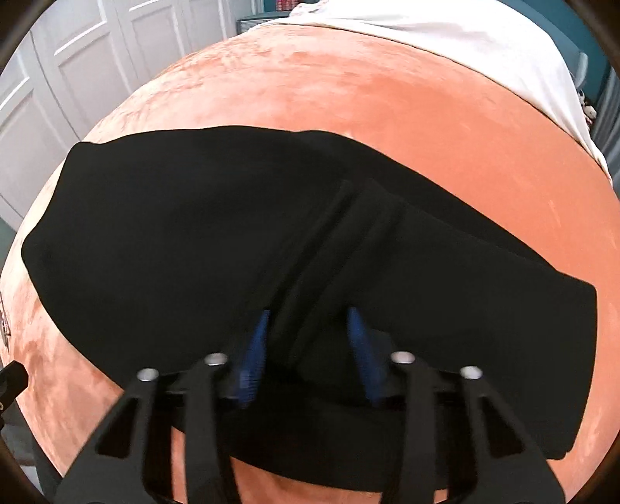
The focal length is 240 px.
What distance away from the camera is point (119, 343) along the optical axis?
0.371 ft

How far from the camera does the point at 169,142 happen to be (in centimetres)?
19.1

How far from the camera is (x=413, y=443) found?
1.43 inches

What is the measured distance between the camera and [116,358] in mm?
108

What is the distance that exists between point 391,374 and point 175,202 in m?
0.172

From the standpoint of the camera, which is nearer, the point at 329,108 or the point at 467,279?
the point at 467,279

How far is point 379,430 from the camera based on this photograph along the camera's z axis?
98 mm

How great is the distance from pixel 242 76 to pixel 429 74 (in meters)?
0.370

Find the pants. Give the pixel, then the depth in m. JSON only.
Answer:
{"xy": [194, 233], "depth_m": 0.145}

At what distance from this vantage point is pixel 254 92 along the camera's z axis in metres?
0.266

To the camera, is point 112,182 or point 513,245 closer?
point 513,245

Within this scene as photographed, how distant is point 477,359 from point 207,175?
224 mm

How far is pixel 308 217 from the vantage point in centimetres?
14.8

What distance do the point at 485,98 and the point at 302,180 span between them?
0.502 m

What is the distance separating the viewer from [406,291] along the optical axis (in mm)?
130

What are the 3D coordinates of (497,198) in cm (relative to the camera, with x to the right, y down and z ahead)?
(19.2, -5.5, 18.2)

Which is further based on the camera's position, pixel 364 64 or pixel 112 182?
pixel 364 64

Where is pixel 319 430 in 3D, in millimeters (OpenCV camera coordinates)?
(6, 92, 99)
